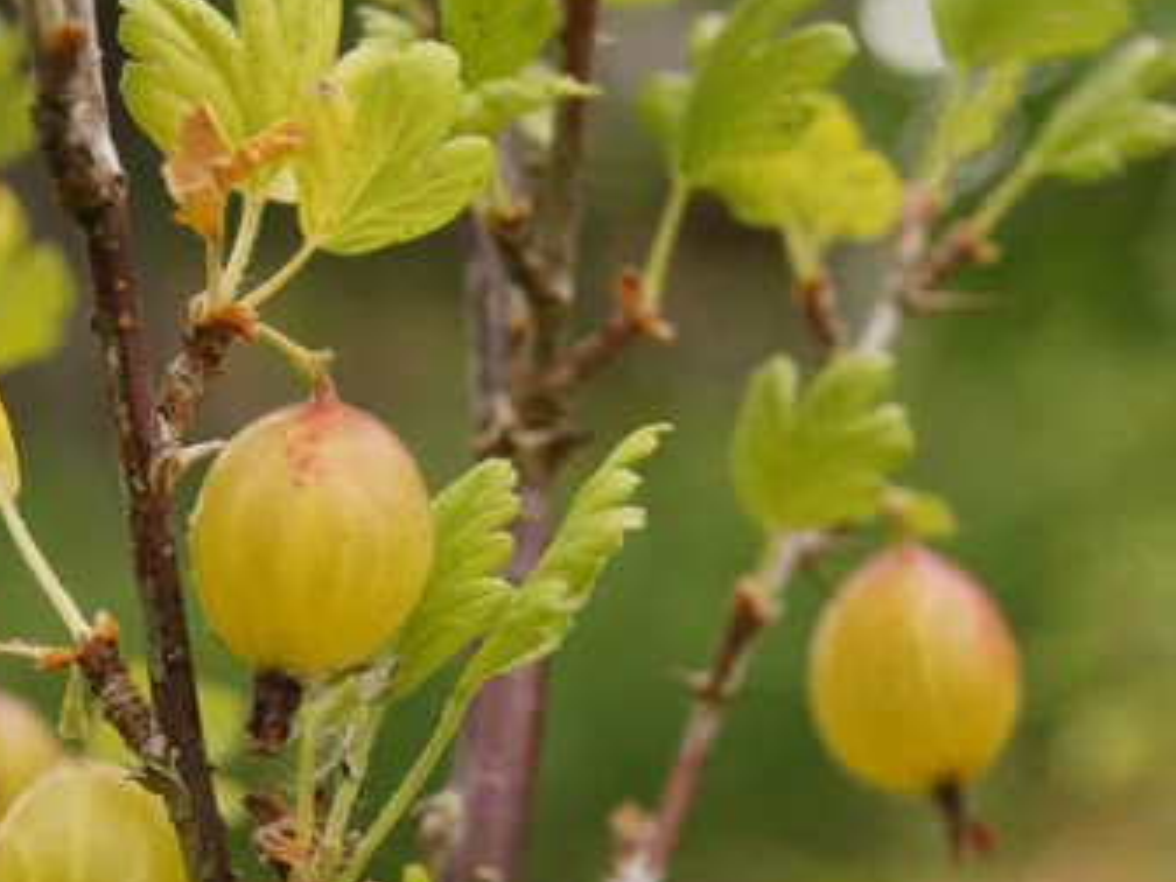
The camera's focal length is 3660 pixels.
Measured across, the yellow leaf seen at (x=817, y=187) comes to 0.016 metres.
